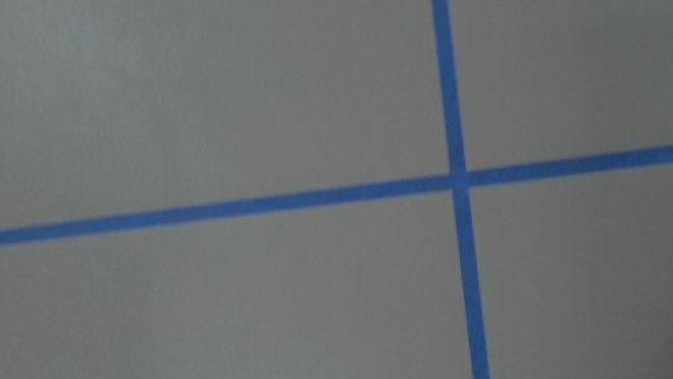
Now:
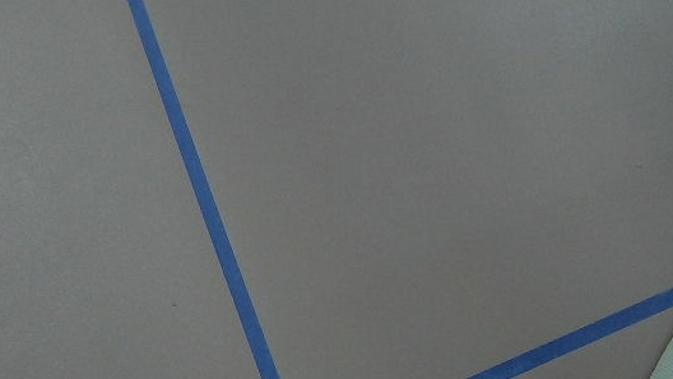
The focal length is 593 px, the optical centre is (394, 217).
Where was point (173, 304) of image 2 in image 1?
[374, 5]
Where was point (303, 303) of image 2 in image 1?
[500, 36]
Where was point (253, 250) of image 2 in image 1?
out of view
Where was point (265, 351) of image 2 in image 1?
[451, 72]
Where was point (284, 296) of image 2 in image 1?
[483, 25]
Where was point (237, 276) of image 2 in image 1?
out of view
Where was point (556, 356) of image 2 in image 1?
out of view
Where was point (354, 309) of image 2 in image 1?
[548, 56]
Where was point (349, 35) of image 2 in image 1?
out of view
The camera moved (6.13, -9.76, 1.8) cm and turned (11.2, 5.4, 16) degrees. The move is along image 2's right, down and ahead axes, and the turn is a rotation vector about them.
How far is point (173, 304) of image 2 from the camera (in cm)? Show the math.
Same point in image 1: (374, 5)
Lens distortion: small
With the camera's turn undone = (374, 5) rotated by (-11.2, -5.4, -16) degrees = (280, 146)
Disparity in y = 146 - 304 = -158 px
Pixels from centre = 146 - 217 = -71 px
Depth = (focal length * move down - pixels from centre * move ahead) / disparity = (593 * (-9.76) - (-71) * 1.8) / (-158) = (-5787.68 - (-127.8)) / (-158) = -5659.88 / (-158) = 35.8 cm
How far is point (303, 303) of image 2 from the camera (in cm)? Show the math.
Same point in image 1: (500, 36)
Lens distortion: small
With the camera's turn undone = (500, 36) rotated by (-11.2, -5.4, -16) degrees = (405, 143)
Disparity in y = 143 - 303 = -160 px
Pixels from centre = 143 - 217 = -74 px
Depth = (focal length * move down - pixels from centre * move ahead) / disparity = (593 * (-9.76) - (-74) * 1.8) / (-160) = (-5787.68 - (-133.2)) / (-160) = -5654.48 / (-160) = 35.3 cm
